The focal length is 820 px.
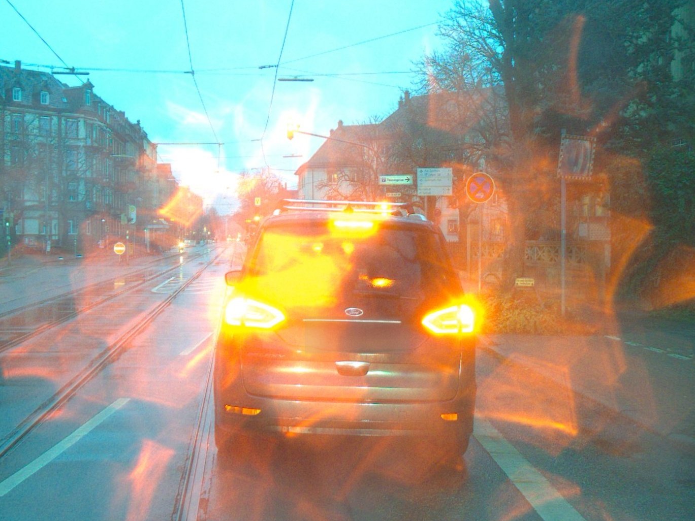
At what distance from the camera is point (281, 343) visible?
512cm

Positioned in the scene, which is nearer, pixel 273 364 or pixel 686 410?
pixel 273 364

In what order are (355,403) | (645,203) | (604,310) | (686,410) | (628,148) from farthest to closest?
(628,148)
(604,310)
(645,203)
(686,410)
(355,403)

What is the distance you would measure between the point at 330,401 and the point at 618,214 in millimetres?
14041

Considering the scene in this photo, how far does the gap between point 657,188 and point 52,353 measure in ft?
39.0

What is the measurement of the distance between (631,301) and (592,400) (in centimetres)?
951

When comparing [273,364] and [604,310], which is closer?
[273,364]

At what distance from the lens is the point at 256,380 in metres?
5.19

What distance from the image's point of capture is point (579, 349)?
12329 mm

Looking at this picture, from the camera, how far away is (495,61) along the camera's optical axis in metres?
17.3

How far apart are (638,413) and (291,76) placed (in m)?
32.6

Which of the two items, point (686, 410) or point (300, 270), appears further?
point (686, 410)

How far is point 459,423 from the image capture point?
5220 millimetres

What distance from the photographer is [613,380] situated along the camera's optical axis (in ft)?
31.8

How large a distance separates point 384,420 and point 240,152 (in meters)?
43.1

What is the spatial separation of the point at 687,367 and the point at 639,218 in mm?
6795

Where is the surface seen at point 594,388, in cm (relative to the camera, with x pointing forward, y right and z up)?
(924, 273, -135)

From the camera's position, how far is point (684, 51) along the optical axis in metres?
24.1

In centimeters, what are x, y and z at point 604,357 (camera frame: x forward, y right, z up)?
(1140, 351, -127)

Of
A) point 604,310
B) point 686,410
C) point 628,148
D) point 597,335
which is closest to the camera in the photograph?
point 686,410

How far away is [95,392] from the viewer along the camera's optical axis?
8.24 m

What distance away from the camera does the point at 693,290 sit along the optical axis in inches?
669

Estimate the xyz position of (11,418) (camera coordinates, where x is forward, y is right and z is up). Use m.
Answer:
(6.96, -2.88, -1.29)
